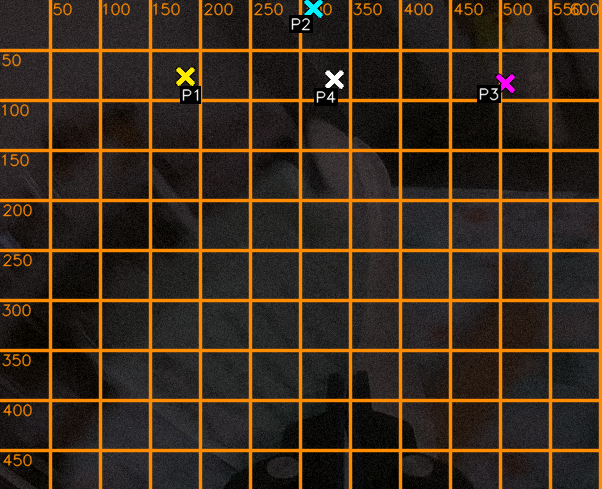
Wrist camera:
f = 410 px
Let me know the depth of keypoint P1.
217 cm

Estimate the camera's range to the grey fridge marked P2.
182 cm

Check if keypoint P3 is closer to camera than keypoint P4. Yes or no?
yes

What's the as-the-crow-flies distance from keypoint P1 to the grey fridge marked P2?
82 cm

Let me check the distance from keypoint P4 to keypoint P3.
90 cm

